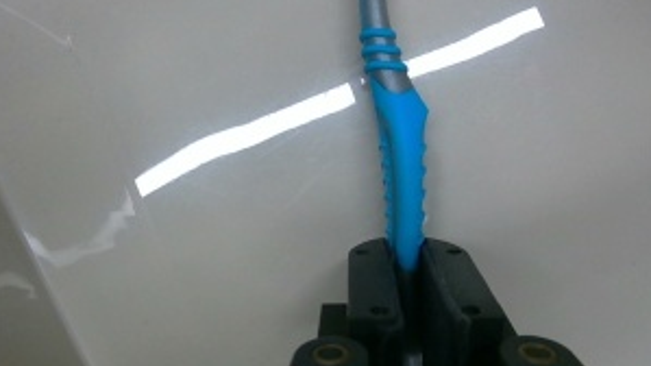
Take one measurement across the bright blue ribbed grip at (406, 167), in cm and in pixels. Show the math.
Physical span ≈ 3.0 cm
Endpoints: (398, 91), (417, 258)
Span in pixels = √((417 - 398)² + (258 - 91)²) = 168 px
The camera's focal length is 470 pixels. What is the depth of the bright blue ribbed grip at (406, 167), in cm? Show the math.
Depth = focal length × physical span / span in pixels = 470 × 3.0 / 168 = 8.4 cm
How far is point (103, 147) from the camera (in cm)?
11.1
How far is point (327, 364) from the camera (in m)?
0.066
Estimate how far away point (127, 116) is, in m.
0.111
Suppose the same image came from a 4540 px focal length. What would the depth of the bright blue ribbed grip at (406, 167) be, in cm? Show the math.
Depth = focal length × physical span / span in pixels = 4540 × 3.0 / 168 = 81.1 cm
